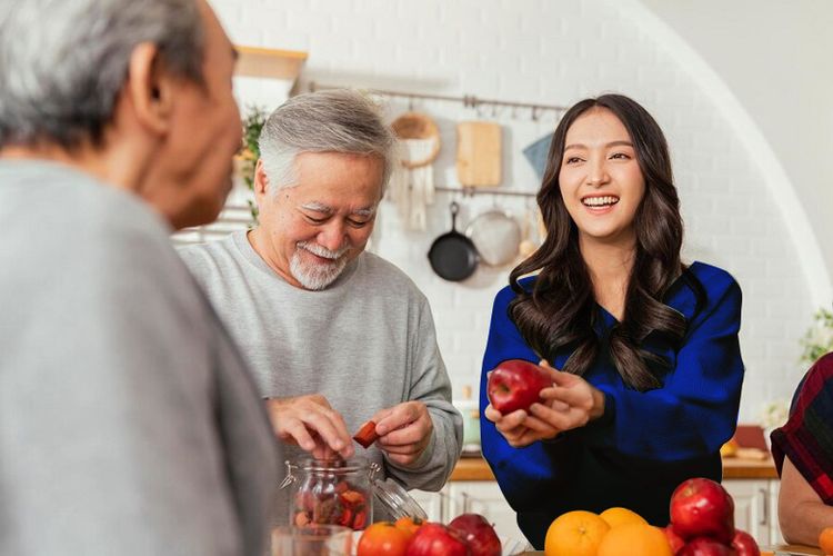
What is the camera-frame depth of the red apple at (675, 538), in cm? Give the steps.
Opposite edges: (667, 526), (680, 549)
Physical span across the view ≈ 3.8 cm
Span in pixels = √((680 - 667)² + (549 - 526)²) = 26 px
Focal length ≈ 990 px
Distance = focal length · physical span / span in pixels = 990 · 3.8 / 26 = 144.7 cm
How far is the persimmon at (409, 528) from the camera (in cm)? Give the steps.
Opposite edges: (424, 519), (408, 538)
Physical span across the view ≈ 3.5 cm
Span in pixels = √((424 - 408)² + (538 - 519)²) = 25 px
Distance = focal length · physical span / span in pixels = 990 · 3.5 / 25 = 138.6 cm
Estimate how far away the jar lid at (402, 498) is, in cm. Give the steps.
Opposite edges: (379, 478), (416, 521)
Physical span across the view ≈ 10.4 cm
Span in pixels = √((416 - 379)² + (521 - 478)²) = 57 px
Distance = focal length · physical span / span in pixels = 990 · 10.4 / 57 = 180.6 cm
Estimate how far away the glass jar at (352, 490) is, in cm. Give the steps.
Opposite edges: (289, 505), (424, 511)
Physical span across the view ≈ 20.4 cm
Span in pixels = √((424 - 289)² + (511 - 505)²) = 135 px
Distance = focal length · physical span / span in pixels = 990 · 20.4 / 135 = 149.6 cm
